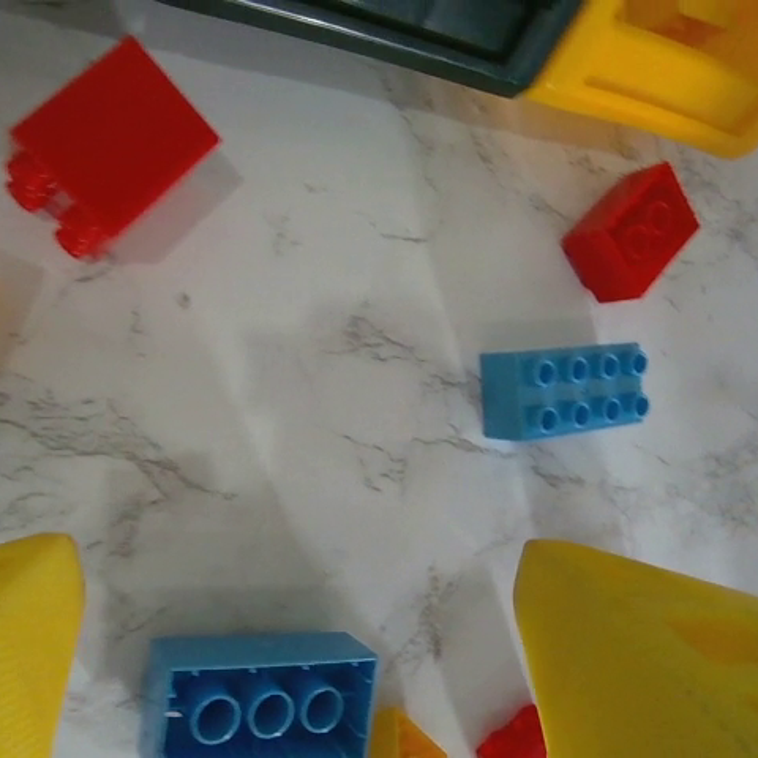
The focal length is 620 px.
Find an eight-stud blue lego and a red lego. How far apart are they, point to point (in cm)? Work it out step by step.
Eight-stud blue lego: pixel (564, 390), depth ≈ 21.8 cm
Red lego: pixel (100, 150), depth ≈ 14.2 cm
Gap across the image ≈ 15.1 cm
Depth gap = 21.8 − 14.2 = 7.6 cm
Distance = √(gap across the image² + depth gap²) = √(15.1² + 7.6²) = 16.9 cm
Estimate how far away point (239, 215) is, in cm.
18.9
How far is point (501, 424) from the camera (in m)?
0.22
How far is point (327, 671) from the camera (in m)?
0.18
